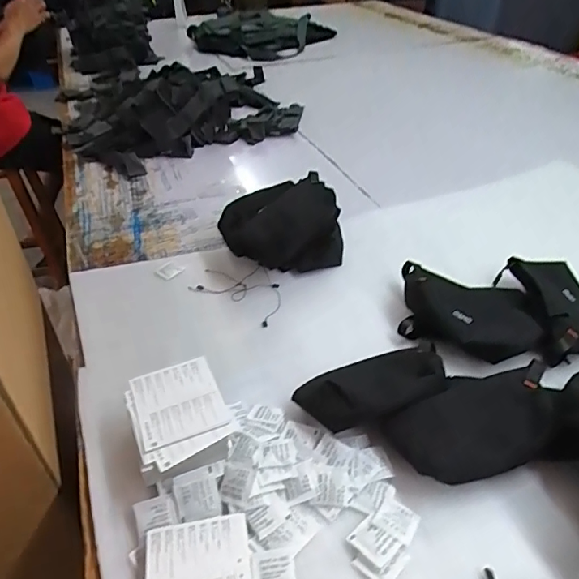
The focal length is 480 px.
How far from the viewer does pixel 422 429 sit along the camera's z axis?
1.758 feet

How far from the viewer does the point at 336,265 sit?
846 millimetres

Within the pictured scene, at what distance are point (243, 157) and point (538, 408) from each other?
1047 mm

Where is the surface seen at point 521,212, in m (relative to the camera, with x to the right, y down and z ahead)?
(0.548, -0.183, 1.142)

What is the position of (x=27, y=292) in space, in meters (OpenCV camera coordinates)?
(-0.537, 0.006, 0.994)

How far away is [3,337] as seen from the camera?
1.027 metres

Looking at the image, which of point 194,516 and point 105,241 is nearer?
point 194,516

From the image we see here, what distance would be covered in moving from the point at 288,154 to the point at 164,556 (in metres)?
1.180

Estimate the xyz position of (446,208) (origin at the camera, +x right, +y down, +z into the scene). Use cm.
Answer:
(35.6, -18.5, 109.8)

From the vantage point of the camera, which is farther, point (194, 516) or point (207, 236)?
point (207, 236)

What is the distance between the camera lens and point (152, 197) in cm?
106.2

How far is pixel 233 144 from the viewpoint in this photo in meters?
1.374

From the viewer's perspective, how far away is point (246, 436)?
0.538 metres

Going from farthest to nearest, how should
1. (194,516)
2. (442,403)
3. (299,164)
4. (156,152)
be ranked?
(299,164), (156,152), (442,403), (194,516)

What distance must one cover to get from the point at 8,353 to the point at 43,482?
0.641m

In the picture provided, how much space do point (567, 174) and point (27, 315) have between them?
1320mm

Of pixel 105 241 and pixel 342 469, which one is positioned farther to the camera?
pixel 105 241

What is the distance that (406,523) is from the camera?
47.9 centimetres

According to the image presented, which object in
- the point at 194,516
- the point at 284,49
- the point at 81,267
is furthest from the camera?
the point at 284,49

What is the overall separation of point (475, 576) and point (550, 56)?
7.801ft

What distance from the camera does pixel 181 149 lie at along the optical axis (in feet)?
4.193

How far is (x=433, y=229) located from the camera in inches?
43.29

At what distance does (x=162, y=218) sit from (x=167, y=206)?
1.90 inches
